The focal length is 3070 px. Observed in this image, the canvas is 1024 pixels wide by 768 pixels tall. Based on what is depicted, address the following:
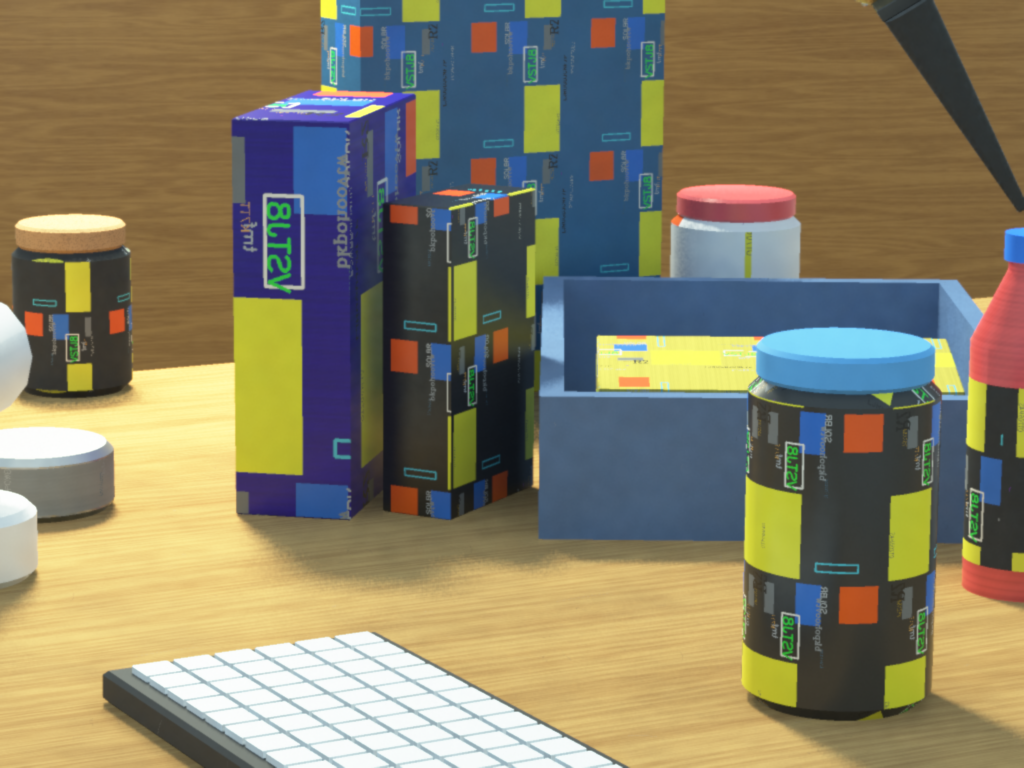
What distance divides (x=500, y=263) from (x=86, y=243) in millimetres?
374

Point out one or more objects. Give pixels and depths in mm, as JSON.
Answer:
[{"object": "box", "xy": [313, 296], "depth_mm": 1596}]

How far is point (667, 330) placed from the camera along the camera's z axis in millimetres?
1930

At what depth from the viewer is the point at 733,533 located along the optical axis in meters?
1.577

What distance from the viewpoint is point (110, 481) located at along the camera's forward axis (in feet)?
5.350

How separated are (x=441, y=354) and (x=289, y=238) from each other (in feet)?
0.326

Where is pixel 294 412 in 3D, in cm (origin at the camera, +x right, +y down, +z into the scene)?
(-11.4, 1.5, 161.0)

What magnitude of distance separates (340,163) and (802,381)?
40.1 cm

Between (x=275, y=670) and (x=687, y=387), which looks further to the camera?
(x=687, y=387)

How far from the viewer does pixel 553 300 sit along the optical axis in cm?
184.8

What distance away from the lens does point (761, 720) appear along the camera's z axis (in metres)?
1.279

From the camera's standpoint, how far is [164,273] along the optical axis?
475.2 centimetres

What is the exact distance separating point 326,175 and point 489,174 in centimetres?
33.9

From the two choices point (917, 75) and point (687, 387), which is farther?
point (917, 75)

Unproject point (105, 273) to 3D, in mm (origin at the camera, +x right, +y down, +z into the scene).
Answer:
(-253, -69, 1913)

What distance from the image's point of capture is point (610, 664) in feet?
4.455

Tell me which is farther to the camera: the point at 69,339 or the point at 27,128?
the point at 27,128

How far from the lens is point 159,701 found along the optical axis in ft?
4.109
